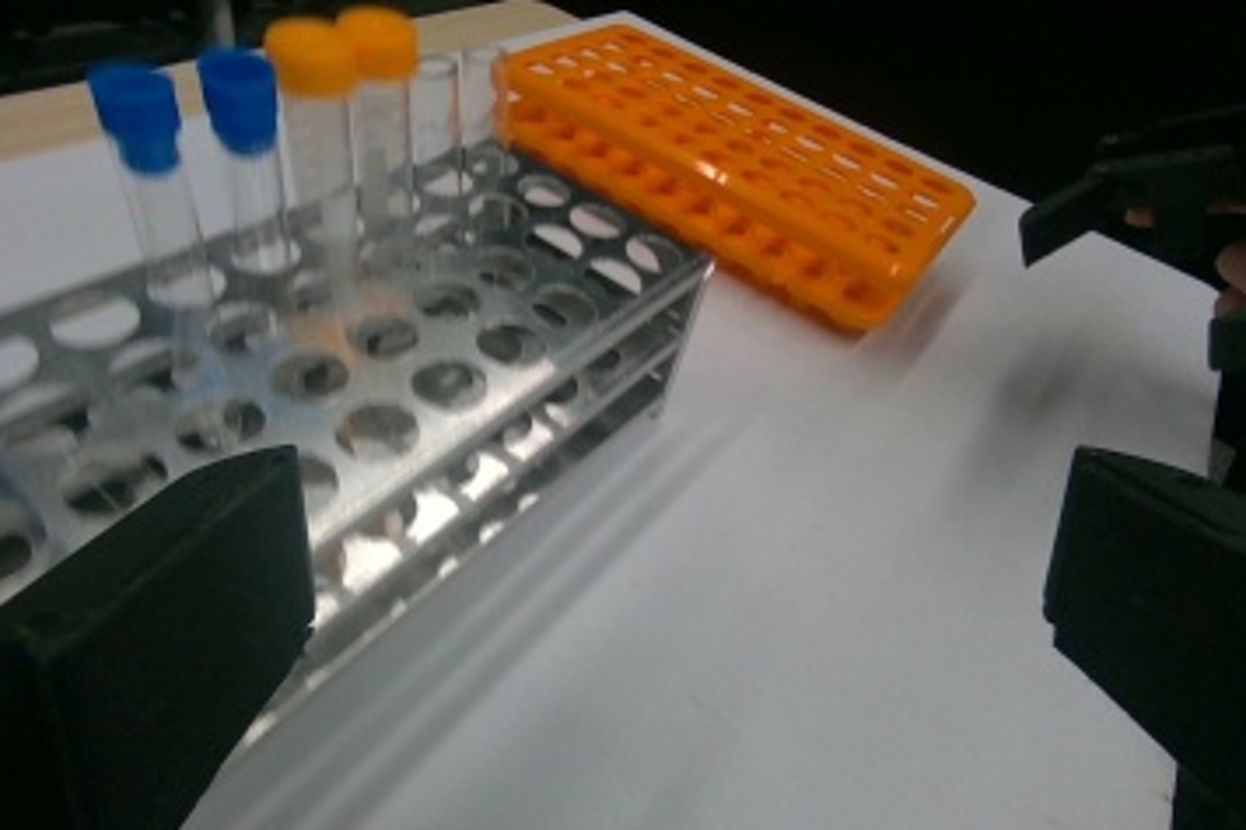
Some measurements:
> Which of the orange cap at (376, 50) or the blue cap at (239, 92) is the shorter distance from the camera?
blue cap
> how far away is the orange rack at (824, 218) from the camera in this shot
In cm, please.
35.7
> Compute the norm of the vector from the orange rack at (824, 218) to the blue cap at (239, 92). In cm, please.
26.4
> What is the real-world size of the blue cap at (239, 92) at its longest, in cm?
2.2
